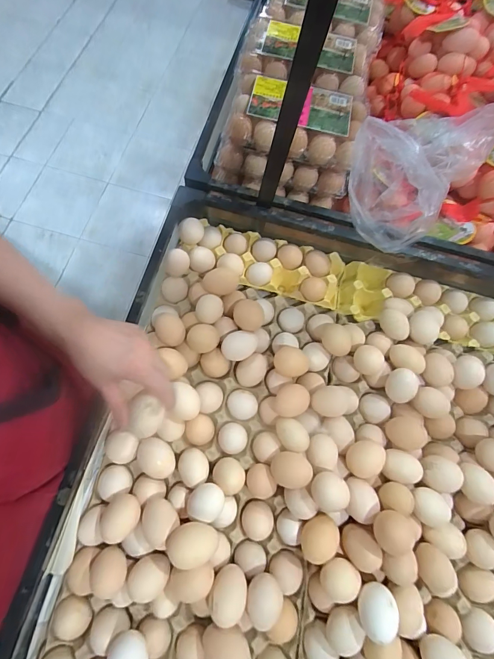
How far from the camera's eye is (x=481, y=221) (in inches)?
22.90

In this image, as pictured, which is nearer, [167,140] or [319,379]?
[319,379]

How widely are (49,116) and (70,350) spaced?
5.506ft

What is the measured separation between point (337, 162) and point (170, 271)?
1.048ft

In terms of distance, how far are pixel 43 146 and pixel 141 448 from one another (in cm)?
159.2

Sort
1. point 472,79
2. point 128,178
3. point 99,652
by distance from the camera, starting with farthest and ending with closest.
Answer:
1. point 128,178
2. point 472,79
3. point 99,652

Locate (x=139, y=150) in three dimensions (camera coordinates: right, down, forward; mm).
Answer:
(-488, -810, 1470)

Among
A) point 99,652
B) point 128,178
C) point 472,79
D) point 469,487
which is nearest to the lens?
point 99,652

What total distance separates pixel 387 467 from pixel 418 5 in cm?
84.0

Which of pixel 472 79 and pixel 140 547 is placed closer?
pixel 140 547

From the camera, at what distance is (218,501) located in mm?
475

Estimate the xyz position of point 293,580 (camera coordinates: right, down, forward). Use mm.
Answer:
(55, 310, 492)

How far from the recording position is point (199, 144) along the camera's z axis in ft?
1.87

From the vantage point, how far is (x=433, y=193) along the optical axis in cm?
48.8

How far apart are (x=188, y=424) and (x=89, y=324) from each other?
0.749 feet

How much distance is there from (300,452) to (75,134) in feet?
5.44

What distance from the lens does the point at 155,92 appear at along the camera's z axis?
1.52 meters

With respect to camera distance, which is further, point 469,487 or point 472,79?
point 472,79

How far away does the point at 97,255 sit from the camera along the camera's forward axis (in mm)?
1368

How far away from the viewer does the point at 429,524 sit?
0.50 metres

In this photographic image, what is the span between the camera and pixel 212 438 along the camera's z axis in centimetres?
52.7

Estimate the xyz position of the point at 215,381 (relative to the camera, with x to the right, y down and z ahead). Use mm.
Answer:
(-50, 74, 551)

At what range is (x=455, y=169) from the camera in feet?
1.56
